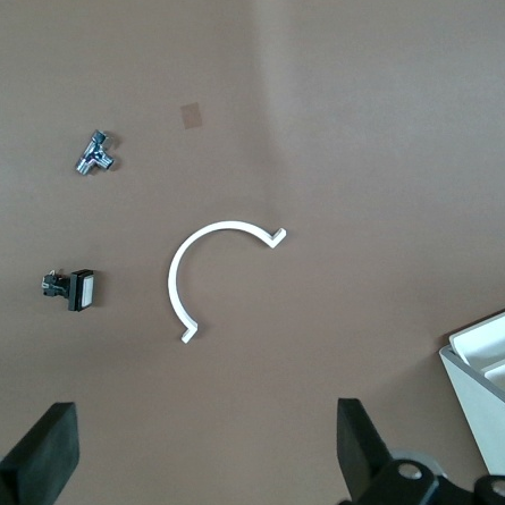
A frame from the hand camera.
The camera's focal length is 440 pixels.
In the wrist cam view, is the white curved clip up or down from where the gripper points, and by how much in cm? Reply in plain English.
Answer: In the end effector frame, the vertical misalignment between the approach axis and the white curved clip is 4.7 cm up.
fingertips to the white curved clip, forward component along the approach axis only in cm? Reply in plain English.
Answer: The along-axis distance from the fingertips to the white curved clip works out to 42.4 cm.
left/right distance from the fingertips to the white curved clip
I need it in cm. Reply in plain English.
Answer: Centering the tool tip on the white curved clip calls for a sideways translation of 1.0 cm right.
